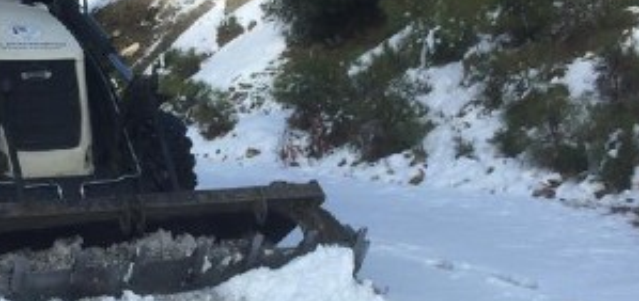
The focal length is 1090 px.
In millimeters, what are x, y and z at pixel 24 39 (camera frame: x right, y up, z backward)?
(-1892, 717, -6885)

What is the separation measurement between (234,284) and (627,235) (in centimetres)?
361

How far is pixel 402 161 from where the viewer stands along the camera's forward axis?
12.0 m

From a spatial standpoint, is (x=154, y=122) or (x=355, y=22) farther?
(x=355, y=22)

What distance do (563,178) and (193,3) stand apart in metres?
14.4

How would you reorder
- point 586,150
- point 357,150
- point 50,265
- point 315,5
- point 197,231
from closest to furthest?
point 50,265, point 197,231, point 586,150, point 357,150, point 315,5

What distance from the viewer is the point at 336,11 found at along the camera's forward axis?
643 inches

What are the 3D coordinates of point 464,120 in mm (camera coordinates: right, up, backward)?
(1563, 318, -12119)

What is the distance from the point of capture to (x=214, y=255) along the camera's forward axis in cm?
599

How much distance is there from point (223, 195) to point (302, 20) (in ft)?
34.9

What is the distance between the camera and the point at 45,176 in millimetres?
6874

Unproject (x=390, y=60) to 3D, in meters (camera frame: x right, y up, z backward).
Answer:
(0.84, 1.09, -13.51)

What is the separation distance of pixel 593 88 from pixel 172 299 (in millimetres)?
6546

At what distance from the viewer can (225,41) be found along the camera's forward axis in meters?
20.0

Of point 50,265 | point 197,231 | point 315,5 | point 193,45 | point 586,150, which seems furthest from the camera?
point 193,45

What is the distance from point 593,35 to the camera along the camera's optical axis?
12.3m

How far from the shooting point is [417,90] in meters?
13.0

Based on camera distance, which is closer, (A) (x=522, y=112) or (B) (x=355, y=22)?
(A) (x=522, y=112)

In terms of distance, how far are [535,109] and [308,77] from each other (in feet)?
11.9

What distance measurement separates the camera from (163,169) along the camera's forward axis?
24.8 feet

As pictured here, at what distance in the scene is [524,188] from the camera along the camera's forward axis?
10361 millimetres

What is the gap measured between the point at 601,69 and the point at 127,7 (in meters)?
15.9

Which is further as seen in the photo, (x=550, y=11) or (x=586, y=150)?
(x=550, y=11)
